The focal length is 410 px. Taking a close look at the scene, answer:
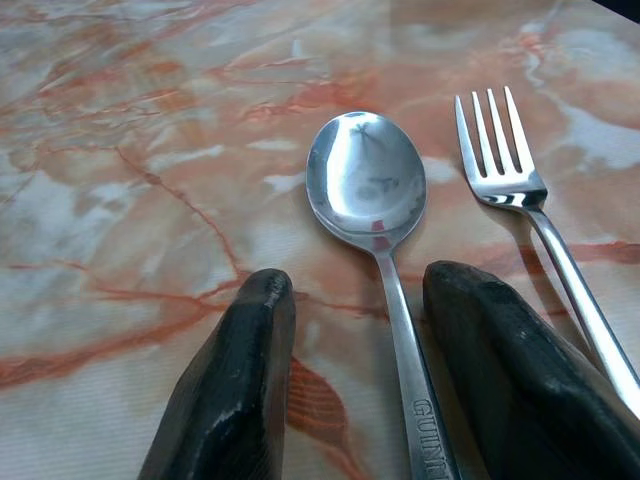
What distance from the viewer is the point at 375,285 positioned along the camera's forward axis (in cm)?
11.7

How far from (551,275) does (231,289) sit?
0.303ft

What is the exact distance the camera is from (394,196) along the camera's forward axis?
0.127 meters

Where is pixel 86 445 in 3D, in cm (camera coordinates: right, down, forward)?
(-5.8, 5.1, 10.0)

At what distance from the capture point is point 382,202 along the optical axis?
0.418 ft

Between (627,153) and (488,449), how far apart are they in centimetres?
11.7

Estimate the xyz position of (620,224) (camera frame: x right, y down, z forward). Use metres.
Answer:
(0.088, -0.004, 0.118)

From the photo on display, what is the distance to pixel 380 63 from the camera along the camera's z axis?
21.3 centimetres

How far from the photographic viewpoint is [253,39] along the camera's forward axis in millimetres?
270

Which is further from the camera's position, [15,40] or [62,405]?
[15,40]

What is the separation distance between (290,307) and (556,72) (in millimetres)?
163

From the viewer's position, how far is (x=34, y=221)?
168 millimetres

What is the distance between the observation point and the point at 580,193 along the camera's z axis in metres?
0.128

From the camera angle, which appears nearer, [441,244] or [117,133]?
[441,244]

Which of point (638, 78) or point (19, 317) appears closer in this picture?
point (19, 317)

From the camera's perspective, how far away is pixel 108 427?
10.2 centimetres
